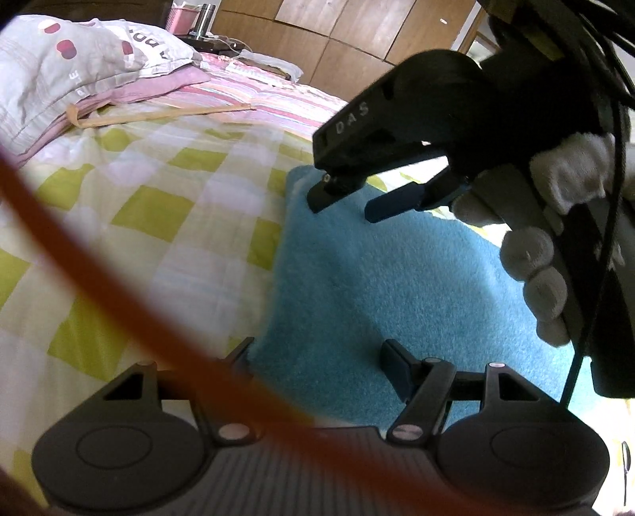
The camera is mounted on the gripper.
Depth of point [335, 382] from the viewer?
About 14.1 centimetres.
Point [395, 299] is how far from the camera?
Estimated at 18.6 centimetres.
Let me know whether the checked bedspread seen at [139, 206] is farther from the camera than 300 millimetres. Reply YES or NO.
NO
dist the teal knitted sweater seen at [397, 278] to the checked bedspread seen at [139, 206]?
20.4 centimetres
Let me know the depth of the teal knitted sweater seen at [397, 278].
Somewhere near 19.9 centimetres.
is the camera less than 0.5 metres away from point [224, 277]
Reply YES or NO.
YES
